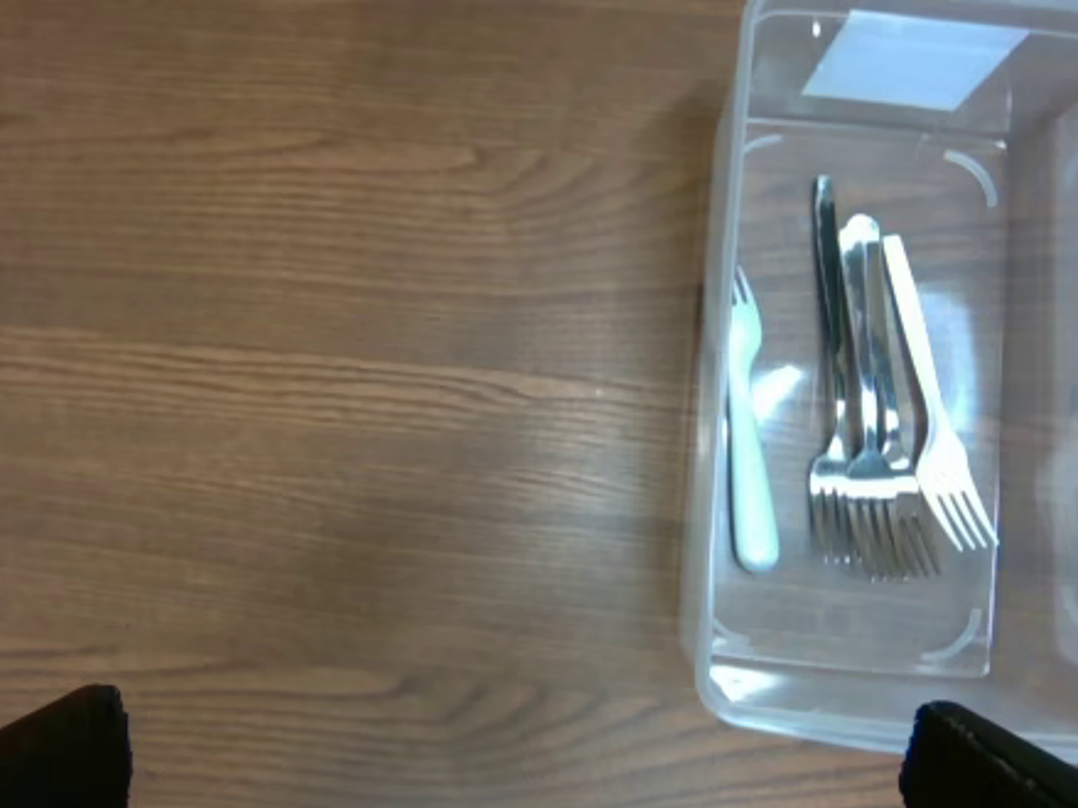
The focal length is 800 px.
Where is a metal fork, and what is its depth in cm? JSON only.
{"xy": [880, 477], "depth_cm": 40.6}
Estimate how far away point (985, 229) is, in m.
0.429
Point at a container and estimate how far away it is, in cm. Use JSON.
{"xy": [985, 114], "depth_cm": 41.2}
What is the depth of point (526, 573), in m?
0.413
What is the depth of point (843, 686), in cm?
40.4
